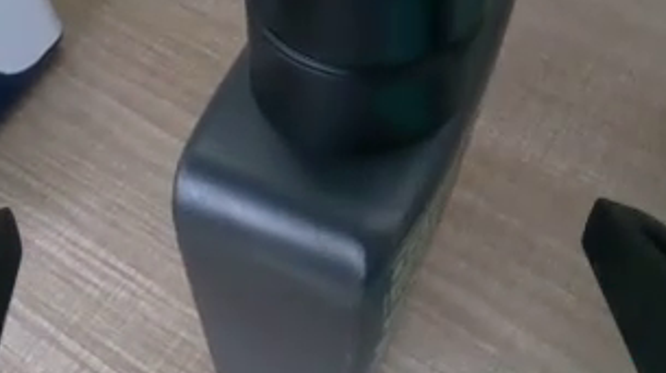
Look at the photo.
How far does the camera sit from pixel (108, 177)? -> Approx. 0.221 meters.
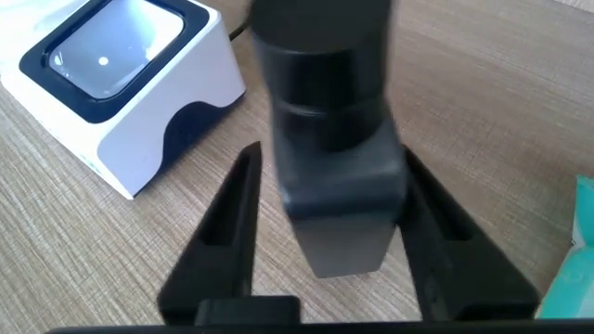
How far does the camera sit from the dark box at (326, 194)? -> Approx. 0.079 meters.
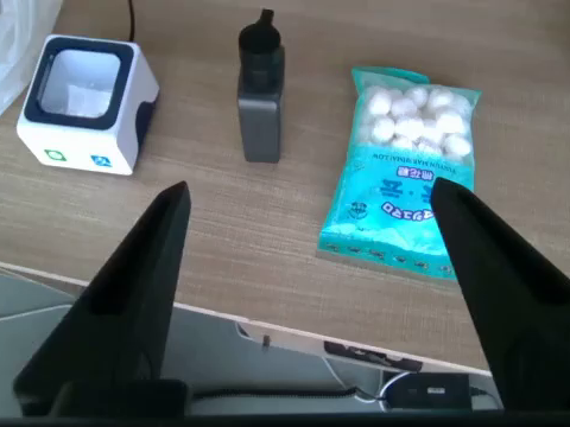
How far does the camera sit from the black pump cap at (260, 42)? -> Approx. 0.284 meters.
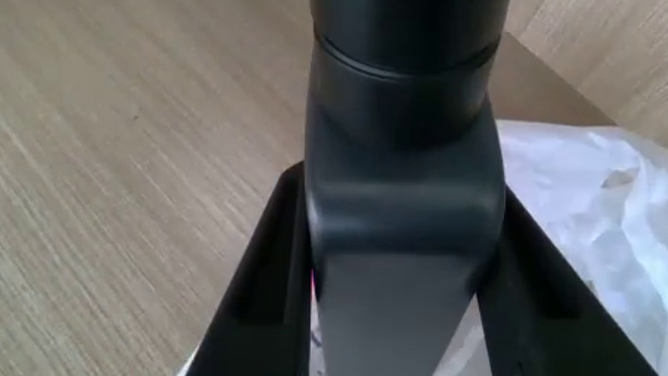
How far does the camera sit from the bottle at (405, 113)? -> Approx. 0.073 meters.
